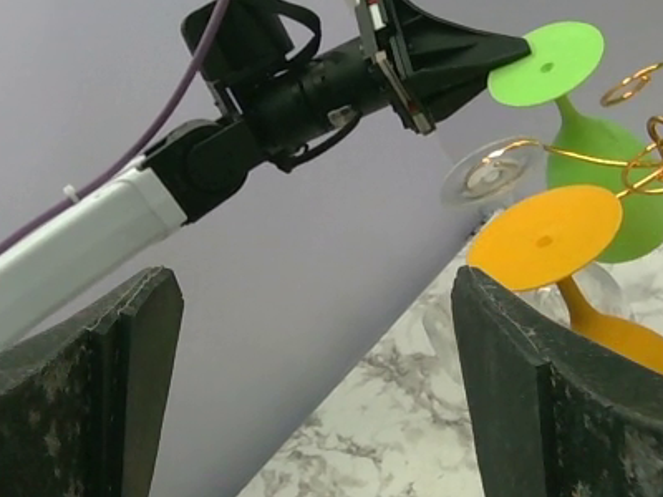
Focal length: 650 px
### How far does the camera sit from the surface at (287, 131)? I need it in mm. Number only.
483

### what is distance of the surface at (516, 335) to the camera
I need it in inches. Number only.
4.0

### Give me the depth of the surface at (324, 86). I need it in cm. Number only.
46.4

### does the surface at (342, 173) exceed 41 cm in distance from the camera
Yes

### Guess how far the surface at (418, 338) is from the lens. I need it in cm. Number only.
93.8

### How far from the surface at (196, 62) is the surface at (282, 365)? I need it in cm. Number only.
59.9

